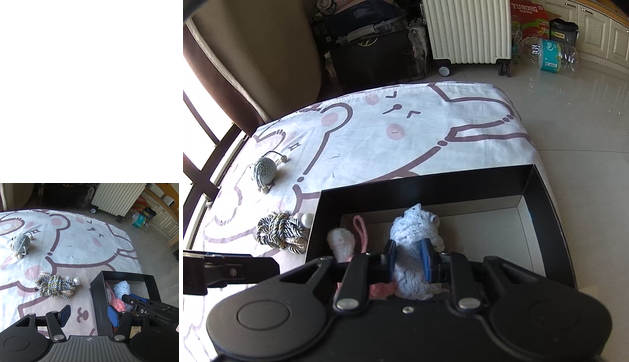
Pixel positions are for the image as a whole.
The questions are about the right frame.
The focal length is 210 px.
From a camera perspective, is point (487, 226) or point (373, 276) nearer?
point (373, 276)

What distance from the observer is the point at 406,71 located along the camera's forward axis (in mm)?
752

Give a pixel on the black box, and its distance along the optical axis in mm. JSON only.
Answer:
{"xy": [423, 190], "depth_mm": 182}

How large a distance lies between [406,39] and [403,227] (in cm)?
79.1

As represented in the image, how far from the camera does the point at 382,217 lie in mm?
217

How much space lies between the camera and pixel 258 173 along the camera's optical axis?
0.923 feet

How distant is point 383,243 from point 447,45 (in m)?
0.828

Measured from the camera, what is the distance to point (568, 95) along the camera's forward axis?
23.38 inches

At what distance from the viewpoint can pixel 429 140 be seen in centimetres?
29.6

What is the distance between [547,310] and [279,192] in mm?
363

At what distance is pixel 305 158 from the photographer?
0.337m

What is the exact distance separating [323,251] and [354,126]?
0.263 meters

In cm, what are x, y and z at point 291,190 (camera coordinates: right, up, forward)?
(-18.9, 0.5, 29.4)

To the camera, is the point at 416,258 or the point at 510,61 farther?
the point at 510,61

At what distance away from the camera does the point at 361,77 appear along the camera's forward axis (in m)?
0.757

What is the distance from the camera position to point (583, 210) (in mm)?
345

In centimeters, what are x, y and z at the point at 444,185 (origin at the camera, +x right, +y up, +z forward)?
(2.9, 0.7, 17.8)

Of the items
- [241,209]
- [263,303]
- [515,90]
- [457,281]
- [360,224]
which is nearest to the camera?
[263,303]
